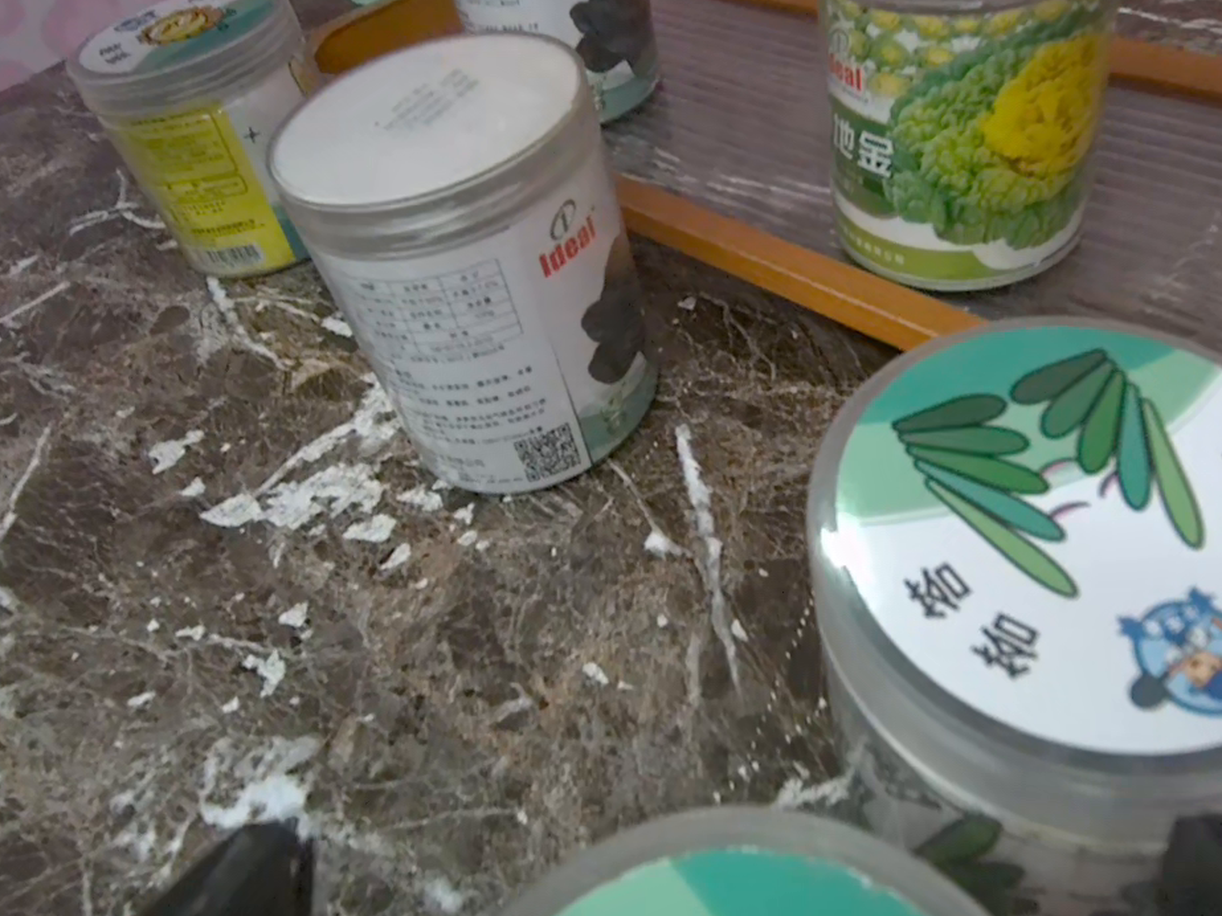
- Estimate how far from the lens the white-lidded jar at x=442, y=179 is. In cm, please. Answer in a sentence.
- The camera is 20.9 cm from the white-lidded jar at x=442, y=179.
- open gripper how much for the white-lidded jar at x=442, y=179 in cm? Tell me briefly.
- Somewhere near 7.7 cm.
